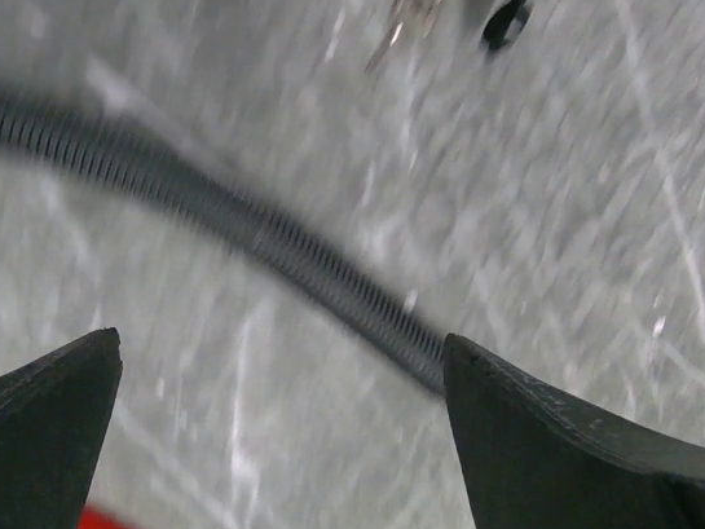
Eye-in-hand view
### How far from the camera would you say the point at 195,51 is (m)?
~0.224 m

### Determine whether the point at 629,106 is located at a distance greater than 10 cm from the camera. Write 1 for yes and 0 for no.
1

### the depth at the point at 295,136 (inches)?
~9.5 in

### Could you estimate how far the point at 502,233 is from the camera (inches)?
~10.9 in

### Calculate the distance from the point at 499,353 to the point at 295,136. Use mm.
~154 mm

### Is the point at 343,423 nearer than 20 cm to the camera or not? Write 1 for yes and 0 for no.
0

